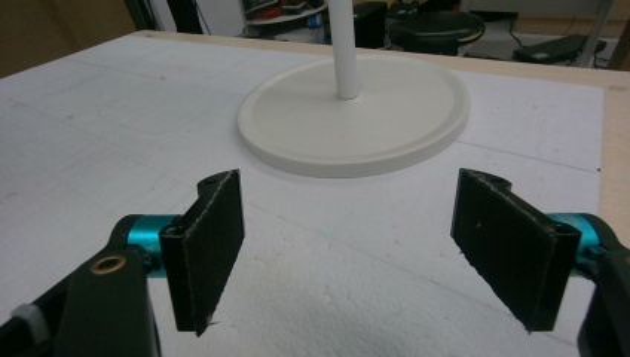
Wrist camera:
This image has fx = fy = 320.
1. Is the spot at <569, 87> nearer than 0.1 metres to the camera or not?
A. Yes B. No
B
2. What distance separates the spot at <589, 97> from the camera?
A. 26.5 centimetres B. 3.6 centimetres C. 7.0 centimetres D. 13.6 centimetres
A
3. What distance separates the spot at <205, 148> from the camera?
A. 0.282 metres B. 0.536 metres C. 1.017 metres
A
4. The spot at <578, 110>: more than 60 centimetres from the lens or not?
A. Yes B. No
B
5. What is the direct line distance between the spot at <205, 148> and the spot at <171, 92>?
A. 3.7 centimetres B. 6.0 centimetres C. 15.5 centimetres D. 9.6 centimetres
C
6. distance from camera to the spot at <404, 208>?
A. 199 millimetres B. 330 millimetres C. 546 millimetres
A
